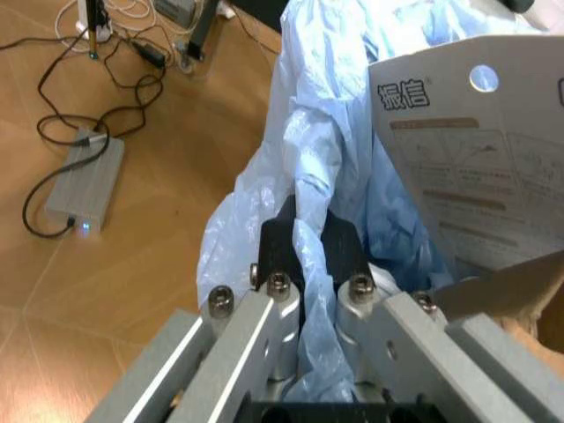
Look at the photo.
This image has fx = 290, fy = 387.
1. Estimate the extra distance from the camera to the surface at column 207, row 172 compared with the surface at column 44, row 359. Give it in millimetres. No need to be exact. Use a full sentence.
The distance from the camera to the surface at column 207, row 172 exceeds that to the surface at column 44, row 359 by 441 millimeters.
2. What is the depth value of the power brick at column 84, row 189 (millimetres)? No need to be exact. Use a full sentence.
Looking through the camera, the power brick at column 84, row 189 is about 815 millimeters away.
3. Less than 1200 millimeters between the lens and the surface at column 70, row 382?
Yep
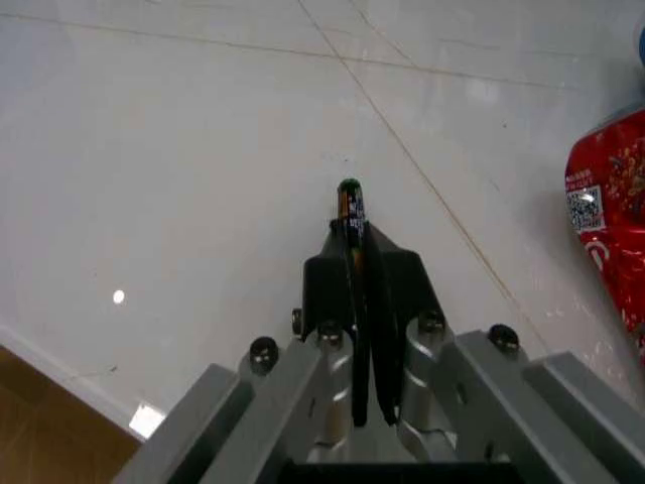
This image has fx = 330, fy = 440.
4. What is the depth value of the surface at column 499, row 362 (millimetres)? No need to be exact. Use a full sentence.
Looking through the camera, the surface at column 499, row 362 is about 73 millimeters away.
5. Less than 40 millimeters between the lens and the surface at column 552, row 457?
Nope
